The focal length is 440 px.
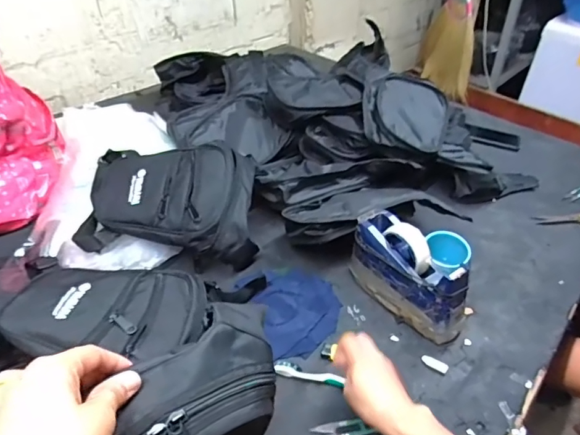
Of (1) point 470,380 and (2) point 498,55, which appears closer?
(1) point 470,380

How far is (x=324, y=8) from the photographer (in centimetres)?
159.5

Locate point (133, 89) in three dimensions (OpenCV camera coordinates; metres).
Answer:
(-0.426, -0.350, 1.325)

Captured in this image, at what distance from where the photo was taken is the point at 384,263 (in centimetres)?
64.4

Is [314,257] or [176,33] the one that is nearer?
[314,257]

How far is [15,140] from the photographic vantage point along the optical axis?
0.78m

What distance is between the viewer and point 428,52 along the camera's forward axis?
79.34 inches

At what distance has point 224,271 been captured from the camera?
750 millimetres

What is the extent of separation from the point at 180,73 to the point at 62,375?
3.211ft

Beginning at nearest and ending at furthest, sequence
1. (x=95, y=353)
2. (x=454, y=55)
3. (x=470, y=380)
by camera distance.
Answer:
(x=95, y=353) → (x=470, y=380) → (x=454, y=55)

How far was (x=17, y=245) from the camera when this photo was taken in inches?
31.20

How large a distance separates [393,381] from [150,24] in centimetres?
118.1

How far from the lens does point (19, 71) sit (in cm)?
113.5

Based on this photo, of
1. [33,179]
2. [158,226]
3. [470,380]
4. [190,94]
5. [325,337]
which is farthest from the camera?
[190,94]

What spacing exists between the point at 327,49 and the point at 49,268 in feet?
4.32

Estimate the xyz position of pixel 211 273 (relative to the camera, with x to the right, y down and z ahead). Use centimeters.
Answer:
(-12.7, 9.6, 74.6)

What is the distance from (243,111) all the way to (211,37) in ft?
1.85

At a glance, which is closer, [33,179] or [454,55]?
[33,179]

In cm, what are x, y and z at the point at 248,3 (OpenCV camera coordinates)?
(-12.2, -67.2, 149.1)

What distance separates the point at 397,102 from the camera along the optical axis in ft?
3.06

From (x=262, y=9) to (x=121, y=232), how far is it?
3.528 ft

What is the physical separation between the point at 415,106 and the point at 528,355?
564 mm

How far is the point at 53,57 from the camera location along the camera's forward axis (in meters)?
1.18
